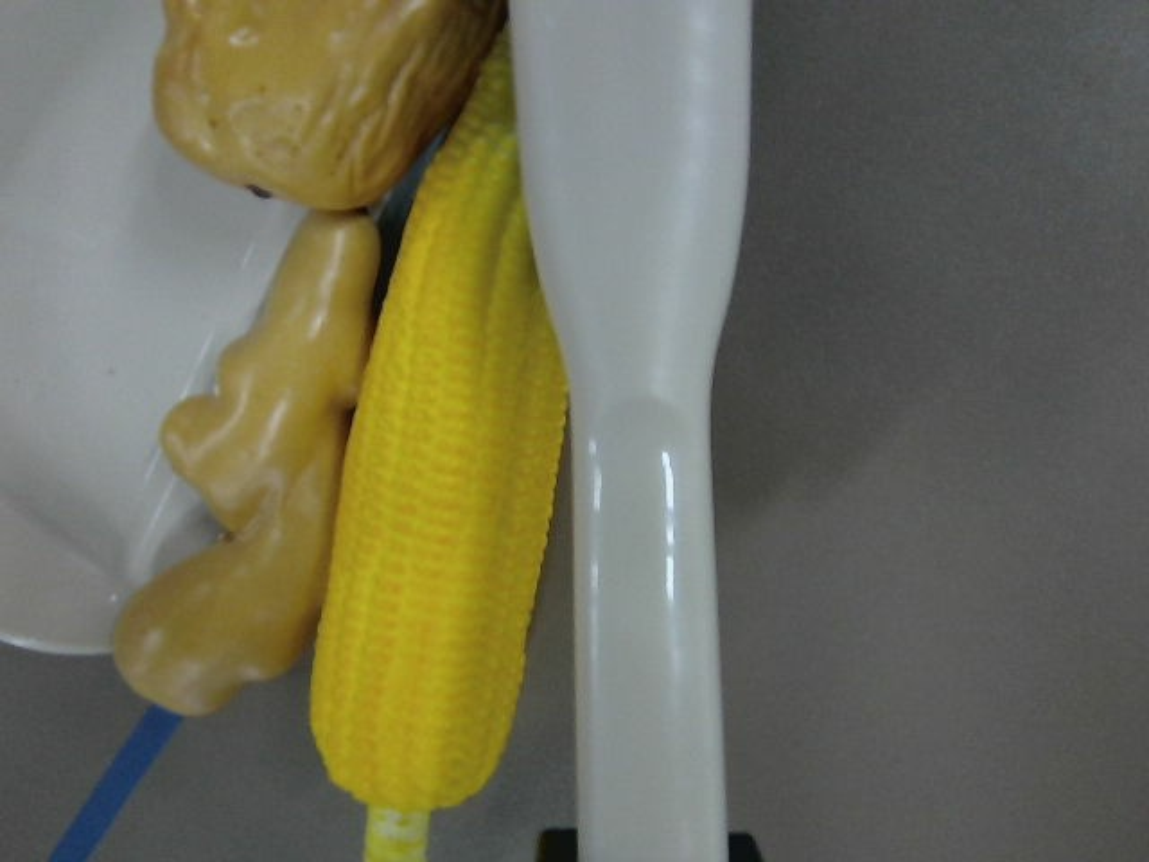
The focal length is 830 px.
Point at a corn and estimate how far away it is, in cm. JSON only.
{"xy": [456, 431], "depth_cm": 17.4}
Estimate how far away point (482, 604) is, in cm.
18.3
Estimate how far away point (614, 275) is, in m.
0.129
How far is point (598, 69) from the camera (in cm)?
12.7
